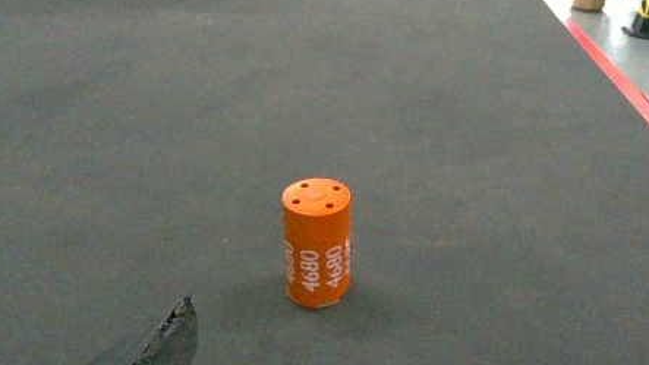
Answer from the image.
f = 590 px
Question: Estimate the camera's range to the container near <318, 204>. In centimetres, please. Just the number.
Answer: 36.9

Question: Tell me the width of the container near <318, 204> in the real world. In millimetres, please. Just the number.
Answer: 41

